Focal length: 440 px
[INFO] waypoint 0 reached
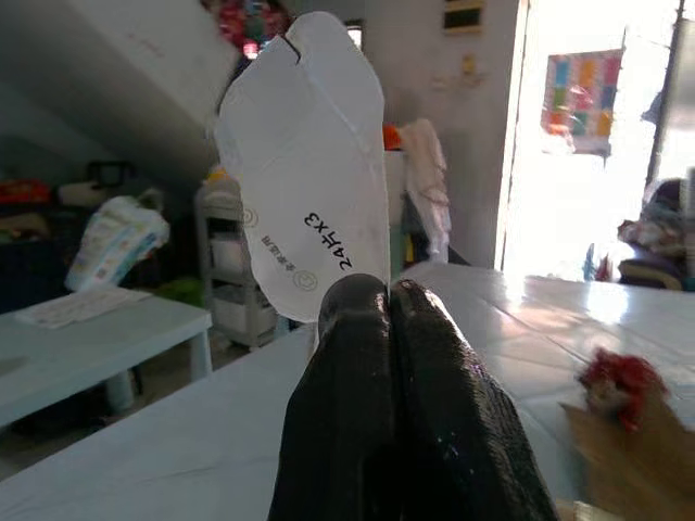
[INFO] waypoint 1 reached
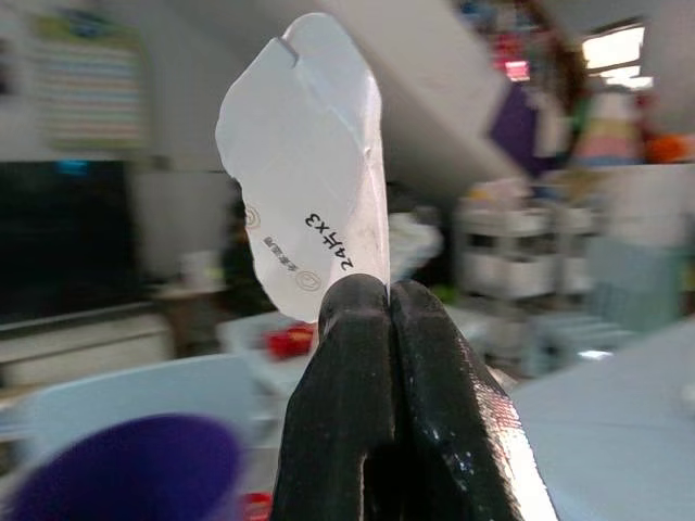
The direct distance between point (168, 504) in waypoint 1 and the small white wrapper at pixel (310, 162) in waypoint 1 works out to 793mm.
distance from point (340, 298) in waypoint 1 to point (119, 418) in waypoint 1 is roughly 823mm
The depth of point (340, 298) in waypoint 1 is 90mm.
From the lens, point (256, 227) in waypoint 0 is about 152mm away.
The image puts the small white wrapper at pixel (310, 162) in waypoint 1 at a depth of 138mm.
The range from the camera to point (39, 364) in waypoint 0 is 947mm.
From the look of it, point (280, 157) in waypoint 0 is 140mm from the camera.
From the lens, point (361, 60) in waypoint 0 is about 132mm away.
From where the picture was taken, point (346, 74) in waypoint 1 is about 132mm away.
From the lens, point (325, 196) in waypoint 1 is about 139mm away.
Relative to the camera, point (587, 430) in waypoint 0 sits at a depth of 292mm.
